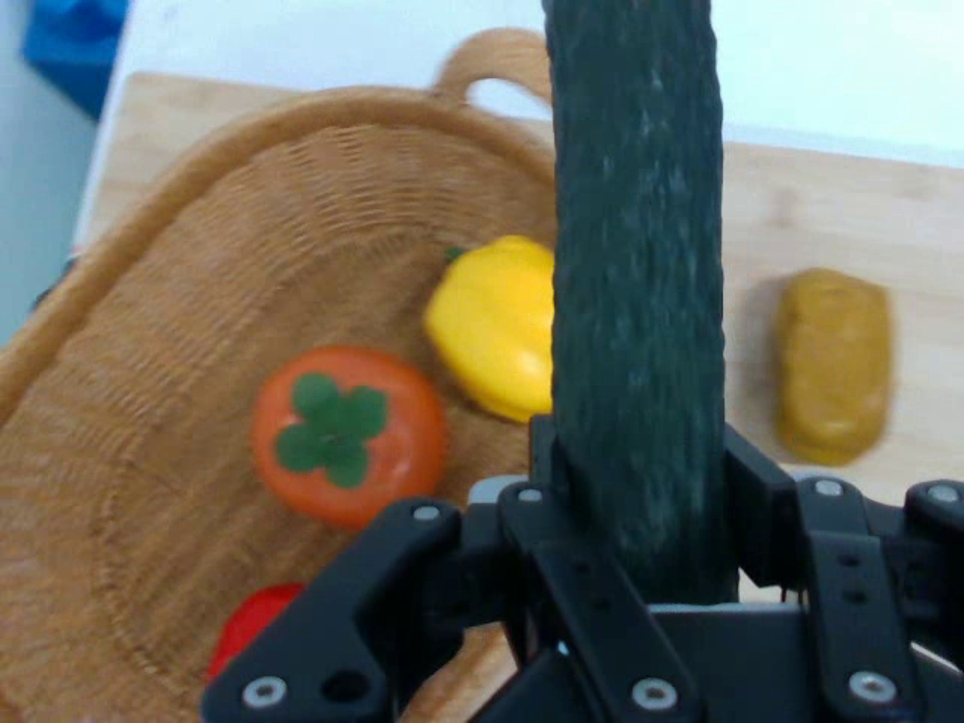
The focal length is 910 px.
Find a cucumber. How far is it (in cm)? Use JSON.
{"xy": [637, 330], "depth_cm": 15.7}
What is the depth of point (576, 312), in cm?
16.3
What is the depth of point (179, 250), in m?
0.45
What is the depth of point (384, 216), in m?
0.48
